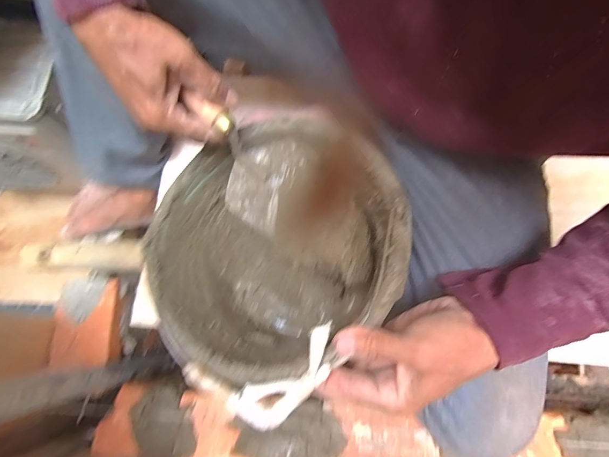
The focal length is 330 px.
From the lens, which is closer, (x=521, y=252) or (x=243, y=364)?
(x=243, y=364)

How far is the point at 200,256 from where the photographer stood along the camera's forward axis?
0.380 m

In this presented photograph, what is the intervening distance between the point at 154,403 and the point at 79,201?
37.8 cm

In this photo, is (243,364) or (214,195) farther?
(214,195)

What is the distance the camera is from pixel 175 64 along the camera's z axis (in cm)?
26.3

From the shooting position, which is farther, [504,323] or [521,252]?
[521,252]

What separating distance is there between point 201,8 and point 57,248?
0.475 meters

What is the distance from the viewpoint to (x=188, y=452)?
0.515 m

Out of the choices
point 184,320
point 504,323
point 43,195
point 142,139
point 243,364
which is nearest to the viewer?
point 504,323

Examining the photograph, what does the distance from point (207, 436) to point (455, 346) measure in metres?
0.459

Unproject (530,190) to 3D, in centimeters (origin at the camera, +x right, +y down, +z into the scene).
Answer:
(25.4, -4.2, 37.6)

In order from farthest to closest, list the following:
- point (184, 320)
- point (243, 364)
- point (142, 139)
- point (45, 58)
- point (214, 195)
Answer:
point (45, 58)
point (142, 139)
point (214, 195)
point (184, 320)
point (243, 364)

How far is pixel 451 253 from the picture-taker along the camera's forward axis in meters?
0.350

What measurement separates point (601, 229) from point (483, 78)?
6.07 inches

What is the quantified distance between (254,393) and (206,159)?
234mm

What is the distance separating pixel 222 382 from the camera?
10.27 inches

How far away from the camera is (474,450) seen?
30.0 cm

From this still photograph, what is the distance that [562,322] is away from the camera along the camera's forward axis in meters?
0.235

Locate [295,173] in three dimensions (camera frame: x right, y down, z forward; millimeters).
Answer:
(-9, -56, 343)

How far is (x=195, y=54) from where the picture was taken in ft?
0.883

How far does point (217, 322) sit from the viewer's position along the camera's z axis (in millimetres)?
338

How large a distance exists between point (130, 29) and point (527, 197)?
40.9 cm

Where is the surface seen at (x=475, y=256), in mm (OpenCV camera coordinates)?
(174, 29, 342)
